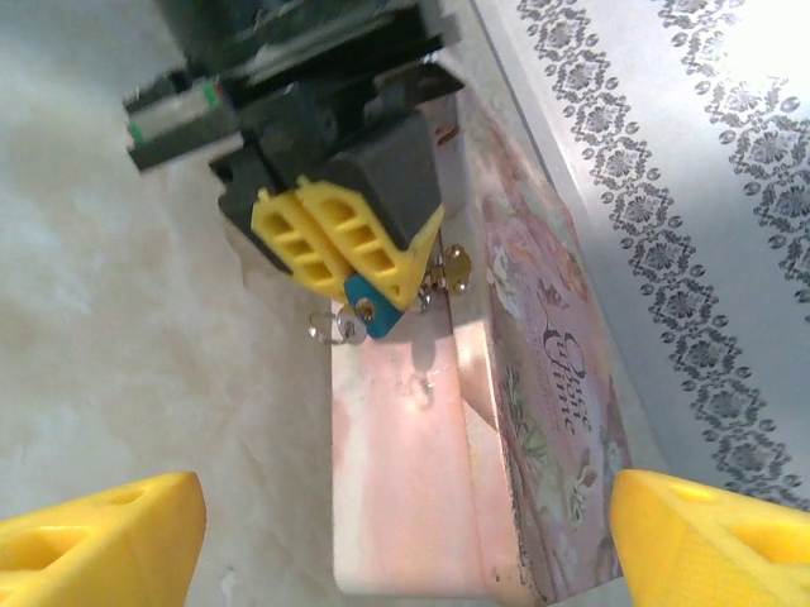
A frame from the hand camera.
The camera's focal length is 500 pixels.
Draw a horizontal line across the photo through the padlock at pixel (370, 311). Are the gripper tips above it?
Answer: no
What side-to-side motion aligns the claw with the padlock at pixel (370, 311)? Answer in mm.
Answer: left by 13 millimeters
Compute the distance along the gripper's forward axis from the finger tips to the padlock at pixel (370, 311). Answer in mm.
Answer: 95 millimeters
